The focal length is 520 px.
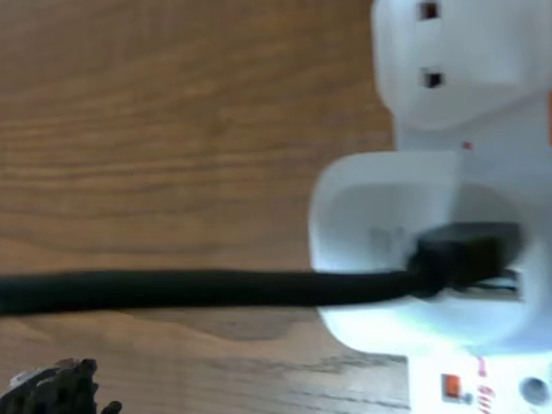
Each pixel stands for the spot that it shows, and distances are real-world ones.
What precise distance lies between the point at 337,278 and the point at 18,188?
10.35 inches

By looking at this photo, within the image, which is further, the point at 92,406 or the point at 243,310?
the point at 243,310

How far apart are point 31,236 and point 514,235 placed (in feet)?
0.840

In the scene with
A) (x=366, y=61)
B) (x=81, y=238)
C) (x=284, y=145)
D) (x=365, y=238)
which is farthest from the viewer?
(x=81, y=238)

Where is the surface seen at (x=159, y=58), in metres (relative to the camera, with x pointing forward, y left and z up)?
(0.229, 0.049, 0.064)

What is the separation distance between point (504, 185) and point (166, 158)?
0.525ft

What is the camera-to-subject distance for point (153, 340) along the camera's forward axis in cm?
24.6

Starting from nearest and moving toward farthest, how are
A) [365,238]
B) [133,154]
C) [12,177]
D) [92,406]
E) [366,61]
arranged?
1. [92,406]
2. [365,238]
3. [366,61]
4. [133,154]
5. [12,177]

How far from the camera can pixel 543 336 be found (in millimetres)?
107

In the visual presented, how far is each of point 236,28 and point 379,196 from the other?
11.7 centimetres

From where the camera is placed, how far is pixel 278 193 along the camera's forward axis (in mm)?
204

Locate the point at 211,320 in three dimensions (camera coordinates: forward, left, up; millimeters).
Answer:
(226, 27, -48)

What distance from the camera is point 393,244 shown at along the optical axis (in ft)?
0.394

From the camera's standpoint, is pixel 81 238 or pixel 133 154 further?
pixel 81 238

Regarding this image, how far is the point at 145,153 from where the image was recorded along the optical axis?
238 millimetres

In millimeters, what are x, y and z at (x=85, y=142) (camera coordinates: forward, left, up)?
(258, 89, 31)

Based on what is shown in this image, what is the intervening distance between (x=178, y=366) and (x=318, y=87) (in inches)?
5.41

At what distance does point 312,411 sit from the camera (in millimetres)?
204

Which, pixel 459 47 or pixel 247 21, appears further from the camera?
pixel 247 21

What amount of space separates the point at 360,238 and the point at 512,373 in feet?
0.196

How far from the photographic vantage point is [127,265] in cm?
25.0

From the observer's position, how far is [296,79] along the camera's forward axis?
0.196m

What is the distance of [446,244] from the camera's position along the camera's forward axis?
3.14 inches
